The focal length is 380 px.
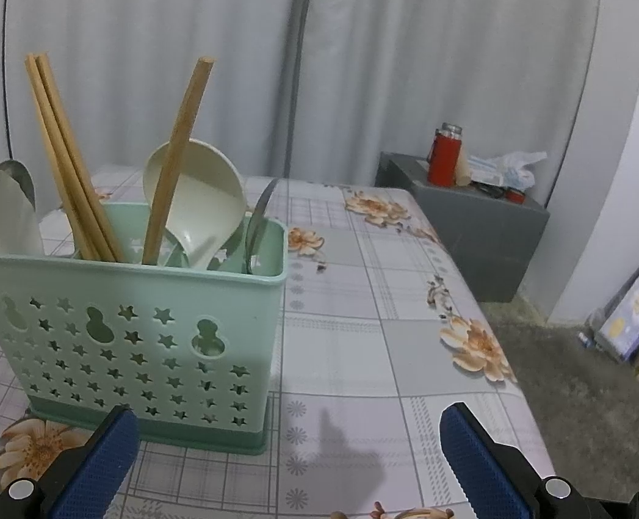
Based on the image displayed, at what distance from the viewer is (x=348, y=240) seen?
0.50 m

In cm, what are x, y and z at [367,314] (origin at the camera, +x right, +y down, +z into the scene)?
(4.8, 5.3, 36.7)

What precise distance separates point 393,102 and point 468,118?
29.6cm

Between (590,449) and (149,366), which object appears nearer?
(149,366)

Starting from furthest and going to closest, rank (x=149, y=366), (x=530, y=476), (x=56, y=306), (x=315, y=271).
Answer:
(x=315, y=271), (x=149, y=366), (x=56, y=306), (x=530, y=476)

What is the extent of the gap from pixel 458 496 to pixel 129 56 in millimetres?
1209

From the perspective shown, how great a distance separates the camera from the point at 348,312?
0.36 metres

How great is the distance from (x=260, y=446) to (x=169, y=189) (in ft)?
0.58

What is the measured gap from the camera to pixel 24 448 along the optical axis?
173 millimetres

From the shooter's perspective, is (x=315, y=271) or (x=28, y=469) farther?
(x=315, y=271)

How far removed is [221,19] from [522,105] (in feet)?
3.47

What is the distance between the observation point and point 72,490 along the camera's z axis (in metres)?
0.06

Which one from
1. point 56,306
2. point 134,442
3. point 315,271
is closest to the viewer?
point 134,442

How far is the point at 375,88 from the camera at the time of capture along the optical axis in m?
1.00

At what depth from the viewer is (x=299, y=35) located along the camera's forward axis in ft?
2.98

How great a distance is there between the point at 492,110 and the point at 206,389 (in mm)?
1378

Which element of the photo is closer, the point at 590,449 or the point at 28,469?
the point at 28,469

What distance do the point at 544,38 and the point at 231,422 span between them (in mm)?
1523

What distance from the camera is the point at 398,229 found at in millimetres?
558

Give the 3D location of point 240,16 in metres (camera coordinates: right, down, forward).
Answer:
(-0.203, -0.689, 0.872)

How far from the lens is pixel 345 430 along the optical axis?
246 millimetres

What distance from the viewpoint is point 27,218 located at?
18.6 cm

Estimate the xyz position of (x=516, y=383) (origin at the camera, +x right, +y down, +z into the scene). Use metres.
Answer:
(0.193, 0.113, 0.313)
